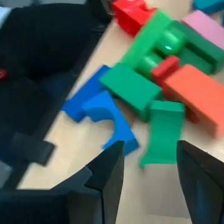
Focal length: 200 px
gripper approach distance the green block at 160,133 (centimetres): 7.5
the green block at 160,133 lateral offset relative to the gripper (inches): 0.7 right
